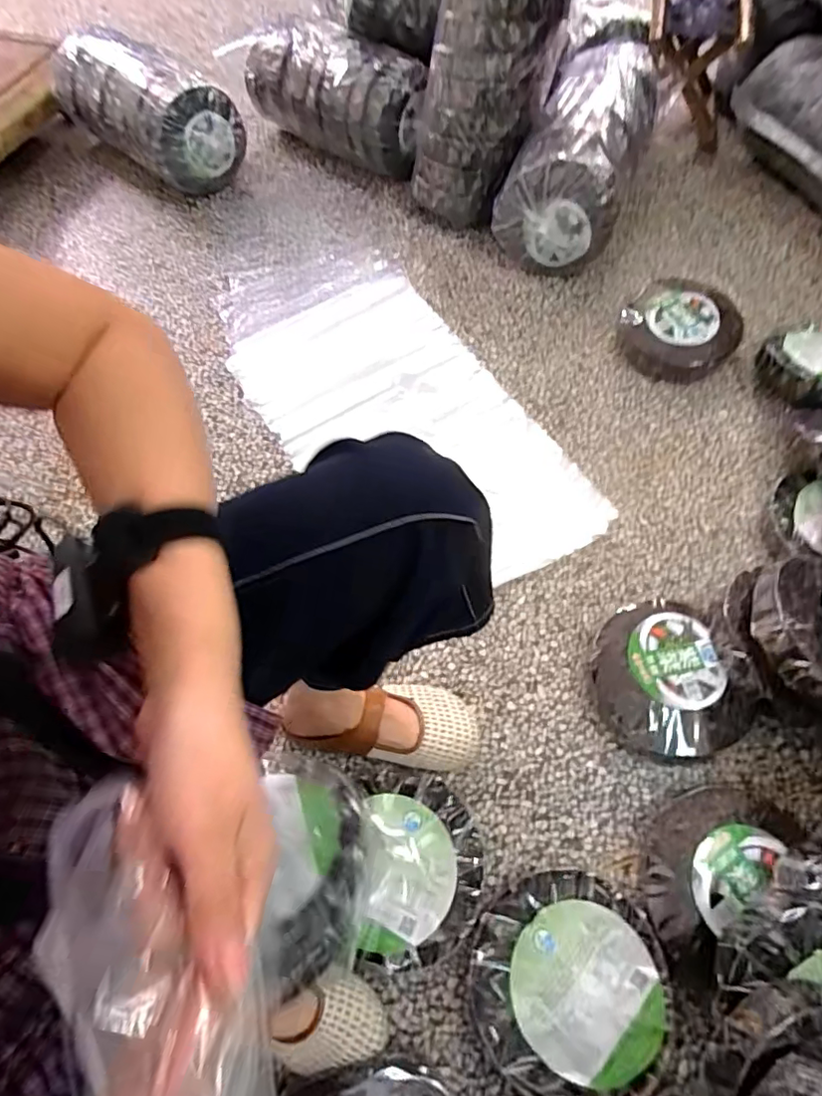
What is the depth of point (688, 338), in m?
0.964
